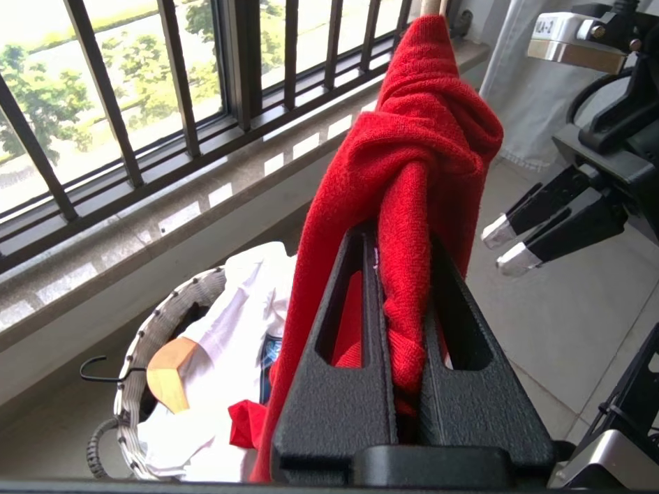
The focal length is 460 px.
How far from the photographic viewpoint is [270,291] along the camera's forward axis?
2.428ft

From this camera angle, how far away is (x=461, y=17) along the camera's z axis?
141.7 centimetres

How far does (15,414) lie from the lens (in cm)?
90.4

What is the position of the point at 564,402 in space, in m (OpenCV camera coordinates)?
(0.560, 0.373, 1.045)

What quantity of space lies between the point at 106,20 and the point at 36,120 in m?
0.183

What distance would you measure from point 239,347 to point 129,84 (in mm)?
480

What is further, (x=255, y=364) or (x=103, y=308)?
(x=103, y=308)

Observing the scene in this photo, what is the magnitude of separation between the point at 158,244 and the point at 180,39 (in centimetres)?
37.4

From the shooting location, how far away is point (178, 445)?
616mm

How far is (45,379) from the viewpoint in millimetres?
902

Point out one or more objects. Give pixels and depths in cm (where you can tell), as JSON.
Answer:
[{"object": "red garment", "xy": [419, 135]}, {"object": "wooden hanger", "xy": [171, 372]}, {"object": "white printed T-shirt", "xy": [230, 309], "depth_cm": 72.8}]

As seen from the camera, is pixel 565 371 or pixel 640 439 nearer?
pixel 640 439

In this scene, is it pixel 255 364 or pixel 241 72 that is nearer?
pixel 255 364

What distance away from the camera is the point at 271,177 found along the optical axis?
101.2 cm

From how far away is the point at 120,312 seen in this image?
0.933 meters

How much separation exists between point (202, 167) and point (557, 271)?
3.305ft

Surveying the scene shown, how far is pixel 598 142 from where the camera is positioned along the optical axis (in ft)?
0.849

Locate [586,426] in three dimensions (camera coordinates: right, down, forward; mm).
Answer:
(598, 419, 1016)
